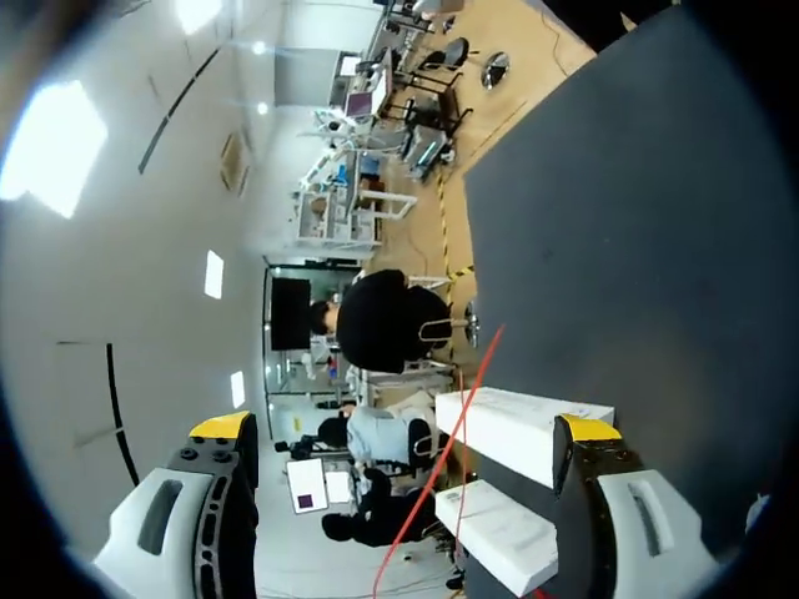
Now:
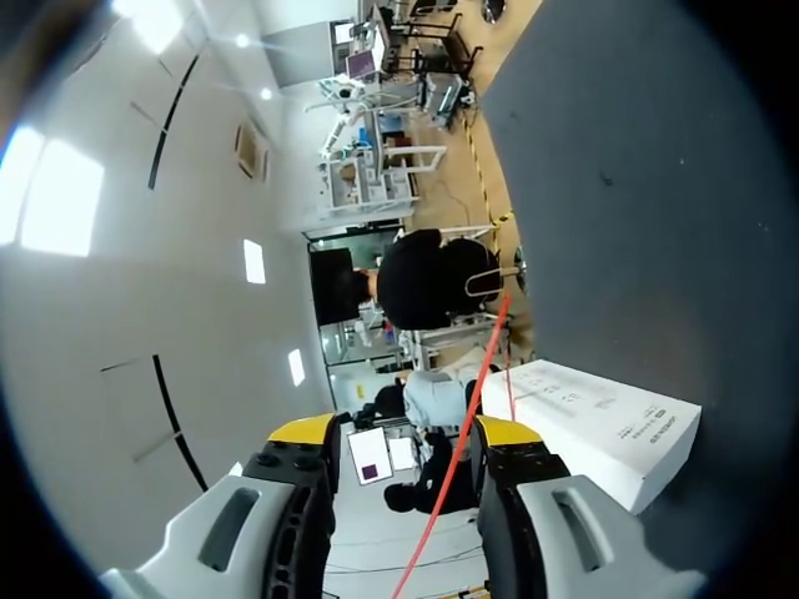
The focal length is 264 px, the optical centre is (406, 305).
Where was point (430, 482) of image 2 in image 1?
[368, 514]
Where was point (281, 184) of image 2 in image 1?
[254, 202]
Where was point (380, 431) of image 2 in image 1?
[318, 462]
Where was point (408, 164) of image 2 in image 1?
[377, 208]
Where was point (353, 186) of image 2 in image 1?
[321, 220]
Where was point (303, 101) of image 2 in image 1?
[295, 126]
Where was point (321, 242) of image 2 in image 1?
[278, 270]
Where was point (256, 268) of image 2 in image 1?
[215, 282]
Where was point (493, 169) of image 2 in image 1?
[460, 226]
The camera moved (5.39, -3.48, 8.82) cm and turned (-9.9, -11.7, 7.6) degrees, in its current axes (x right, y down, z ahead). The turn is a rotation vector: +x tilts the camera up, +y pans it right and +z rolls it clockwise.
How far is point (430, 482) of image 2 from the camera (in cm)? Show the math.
In image 1: (368, 514)
Lens distortion: too large to triangulate
Depth ~ 134.3 cm
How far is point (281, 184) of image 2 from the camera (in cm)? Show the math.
In image 1: (254, 202)
Lens distortion: too large to triangulate
Depth ~ 409.4 cm
